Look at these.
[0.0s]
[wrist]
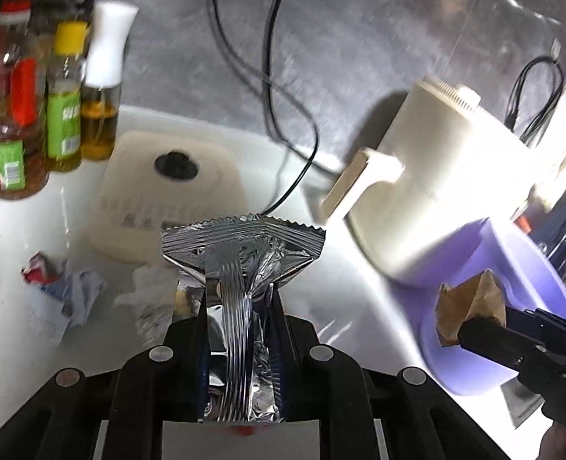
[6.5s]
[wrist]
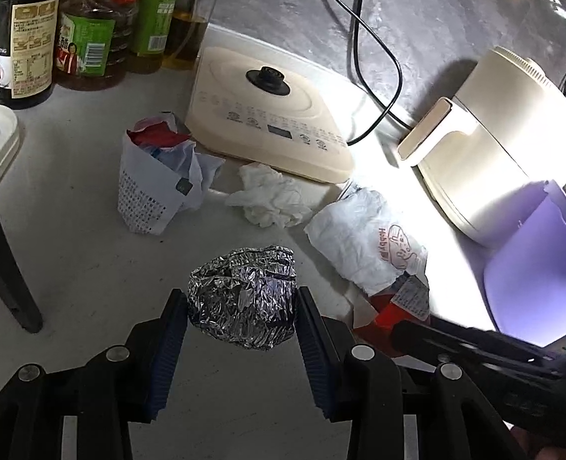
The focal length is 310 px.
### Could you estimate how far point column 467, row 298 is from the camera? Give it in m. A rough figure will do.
0.31 meters

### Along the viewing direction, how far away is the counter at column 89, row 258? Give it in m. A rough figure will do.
0.15 meters

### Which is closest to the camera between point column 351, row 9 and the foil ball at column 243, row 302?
the foil ball at column 243, row 302

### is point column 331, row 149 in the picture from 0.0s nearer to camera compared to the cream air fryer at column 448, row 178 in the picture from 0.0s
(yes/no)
no

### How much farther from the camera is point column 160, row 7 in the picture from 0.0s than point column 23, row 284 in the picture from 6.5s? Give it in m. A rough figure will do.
0.21 meters

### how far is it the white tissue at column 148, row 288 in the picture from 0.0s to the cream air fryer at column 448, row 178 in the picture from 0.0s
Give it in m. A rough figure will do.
0.34 meters

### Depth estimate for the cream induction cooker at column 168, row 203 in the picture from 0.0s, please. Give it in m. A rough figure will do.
0.31 meters

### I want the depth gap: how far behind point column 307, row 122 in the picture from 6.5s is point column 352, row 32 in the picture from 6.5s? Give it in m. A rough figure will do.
0.07 meters

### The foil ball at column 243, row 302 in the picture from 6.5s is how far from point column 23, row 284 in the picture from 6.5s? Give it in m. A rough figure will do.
0.09 meters

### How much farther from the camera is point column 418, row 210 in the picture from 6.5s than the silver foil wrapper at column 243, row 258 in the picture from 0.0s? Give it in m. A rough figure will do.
0.26 meters

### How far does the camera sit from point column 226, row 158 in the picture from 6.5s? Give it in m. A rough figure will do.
0.26 meters

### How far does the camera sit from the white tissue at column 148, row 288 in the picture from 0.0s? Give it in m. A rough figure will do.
0.24 meters

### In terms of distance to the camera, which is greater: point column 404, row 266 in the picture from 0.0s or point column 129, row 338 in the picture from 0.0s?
point column 404, row 266 in the picture from 0.0s

